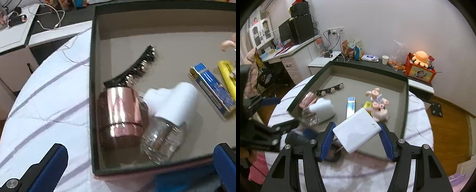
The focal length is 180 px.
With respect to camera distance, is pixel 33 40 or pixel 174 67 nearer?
pixel 174 67

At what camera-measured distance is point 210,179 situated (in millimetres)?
145

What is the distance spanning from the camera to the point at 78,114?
0.23 meters

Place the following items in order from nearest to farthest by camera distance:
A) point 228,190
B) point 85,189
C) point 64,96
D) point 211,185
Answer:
point 228,190, point 211,185, point 85,189, point 64,96

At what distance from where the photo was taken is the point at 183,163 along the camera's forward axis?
0.14 meters

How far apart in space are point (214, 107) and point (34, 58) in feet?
2.93

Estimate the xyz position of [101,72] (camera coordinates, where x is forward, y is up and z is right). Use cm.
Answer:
(25.4, 3.3, -2.4)

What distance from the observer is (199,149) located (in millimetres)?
186

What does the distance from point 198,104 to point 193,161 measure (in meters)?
0.09

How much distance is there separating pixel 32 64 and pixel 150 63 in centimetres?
83.6

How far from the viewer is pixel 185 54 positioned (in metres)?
0.26

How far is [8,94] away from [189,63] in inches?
44.68

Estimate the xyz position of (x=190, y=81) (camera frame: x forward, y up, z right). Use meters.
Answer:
(0.232, 0.020, 0.099)

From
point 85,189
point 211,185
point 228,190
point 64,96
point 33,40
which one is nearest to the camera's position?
point 228,190

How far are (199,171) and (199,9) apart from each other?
0.831ft

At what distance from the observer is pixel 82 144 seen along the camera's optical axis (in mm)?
207

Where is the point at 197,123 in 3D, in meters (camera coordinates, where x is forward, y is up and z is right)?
(0.201, -0.034, 0.096)

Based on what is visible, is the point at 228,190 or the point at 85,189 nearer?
the point at 228,190

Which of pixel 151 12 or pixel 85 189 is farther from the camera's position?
pixel 151 12

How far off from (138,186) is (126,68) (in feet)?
0.52

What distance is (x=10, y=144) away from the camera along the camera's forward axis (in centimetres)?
21.4

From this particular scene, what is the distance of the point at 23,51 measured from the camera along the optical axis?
31.84 inches

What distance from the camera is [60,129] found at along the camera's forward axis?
21.8 cm
